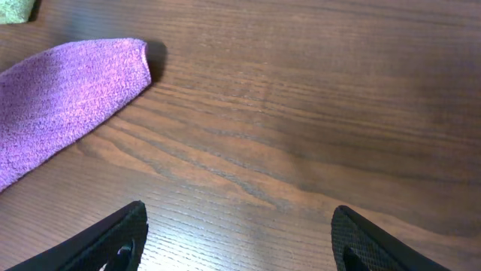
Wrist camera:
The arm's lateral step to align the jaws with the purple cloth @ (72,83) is 17.1 cm left.
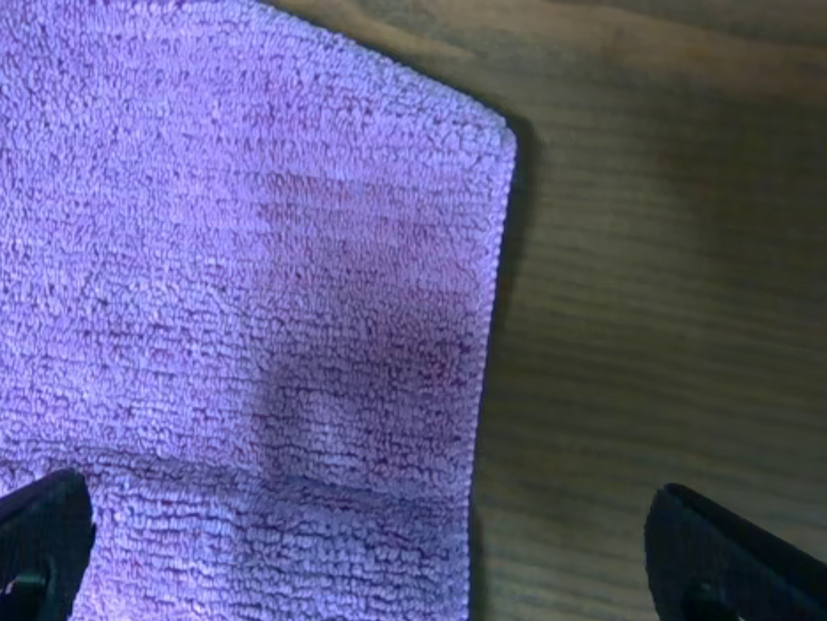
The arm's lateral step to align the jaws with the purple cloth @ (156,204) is 5.5 cm left.
